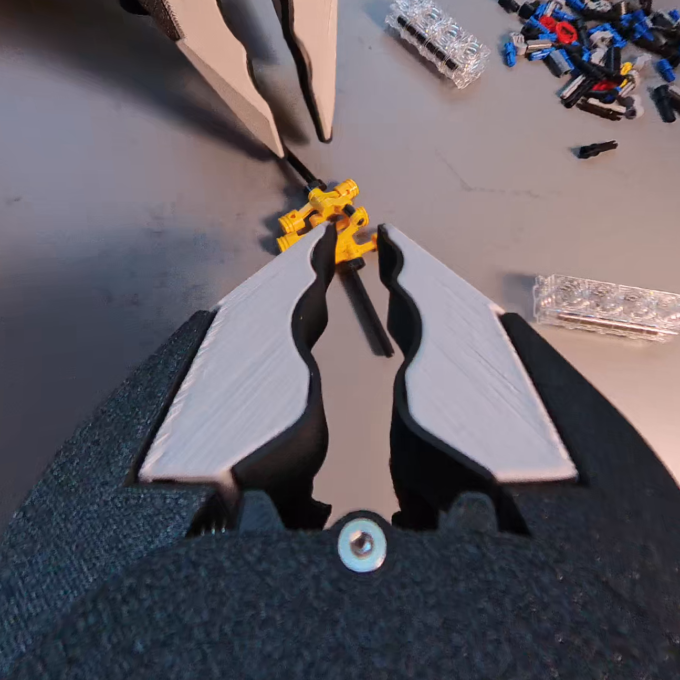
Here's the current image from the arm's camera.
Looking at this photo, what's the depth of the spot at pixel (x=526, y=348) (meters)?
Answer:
About 0.086m
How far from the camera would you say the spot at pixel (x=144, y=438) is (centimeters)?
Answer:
About 7.4cm
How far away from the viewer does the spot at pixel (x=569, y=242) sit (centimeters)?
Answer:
About 21.2cm
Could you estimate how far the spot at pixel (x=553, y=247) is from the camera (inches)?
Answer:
About 8.3in
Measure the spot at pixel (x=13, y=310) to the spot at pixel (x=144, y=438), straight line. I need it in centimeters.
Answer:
About 15.8cm
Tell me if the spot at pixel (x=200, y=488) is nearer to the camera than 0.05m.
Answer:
No
